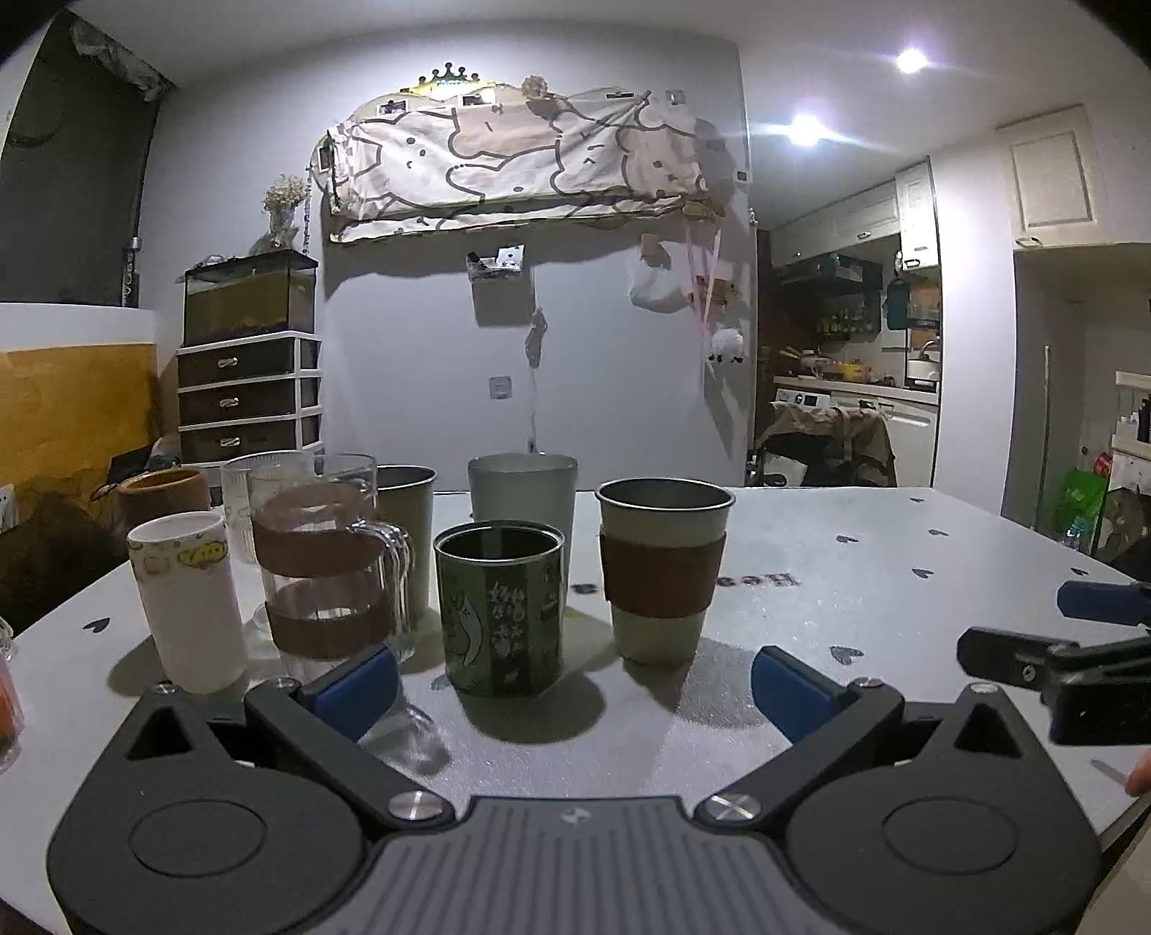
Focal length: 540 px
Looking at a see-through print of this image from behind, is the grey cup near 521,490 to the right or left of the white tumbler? left
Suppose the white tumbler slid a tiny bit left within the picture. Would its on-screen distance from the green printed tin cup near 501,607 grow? yes
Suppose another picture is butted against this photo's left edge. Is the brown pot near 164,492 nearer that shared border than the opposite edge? yes
